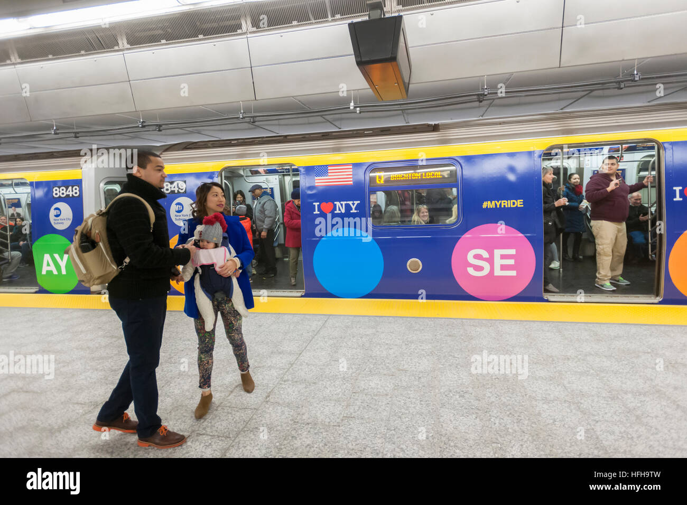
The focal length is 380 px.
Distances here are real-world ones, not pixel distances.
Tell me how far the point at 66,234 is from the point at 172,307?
204cm

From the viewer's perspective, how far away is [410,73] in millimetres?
4930

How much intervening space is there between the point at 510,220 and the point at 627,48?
2.52 m

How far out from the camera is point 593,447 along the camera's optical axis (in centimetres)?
225

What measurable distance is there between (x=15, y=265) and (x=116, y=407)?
6.17m

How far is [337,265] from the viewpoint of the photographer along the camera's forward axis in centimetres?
509

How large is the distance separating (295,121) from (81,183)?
167 inches

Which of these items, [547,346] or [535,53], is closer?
[547,346]

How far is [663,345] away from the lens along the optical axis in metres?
3.65

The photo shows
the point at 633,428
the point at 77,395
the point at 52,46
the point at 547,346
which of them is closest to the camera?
the point at 633,428

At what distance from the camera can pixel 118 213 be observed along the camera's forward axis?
214 cm

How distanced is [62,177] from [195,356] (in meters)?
4.05

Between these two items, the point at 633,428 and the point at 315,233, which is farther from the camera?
the point at 315,233

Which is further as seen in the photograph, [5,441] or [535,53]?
[535,53]

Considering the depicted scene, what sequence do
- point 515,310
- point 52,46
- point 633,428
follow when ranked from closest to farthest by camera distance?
point 633,428, point 515,310, point 52,46

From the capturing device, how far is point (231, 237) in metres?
2.89

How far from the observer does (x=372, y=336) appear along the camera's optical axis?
4281mm

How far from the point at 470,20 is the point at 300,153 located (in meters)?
2.65

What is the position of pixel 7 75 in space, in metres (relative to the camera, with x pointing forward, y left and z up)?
(6.18, 5.45, 2.87)

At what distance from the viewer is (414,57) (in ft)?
16.7

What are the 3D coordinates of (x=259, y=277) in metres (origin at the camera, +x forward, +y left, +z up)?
(7.29, 1.61, -0.48)

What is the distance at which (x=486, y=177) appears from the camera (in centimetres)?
460

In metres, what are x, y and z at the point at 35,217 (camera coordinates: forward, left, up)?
(5.97, 4.83, 0.54)
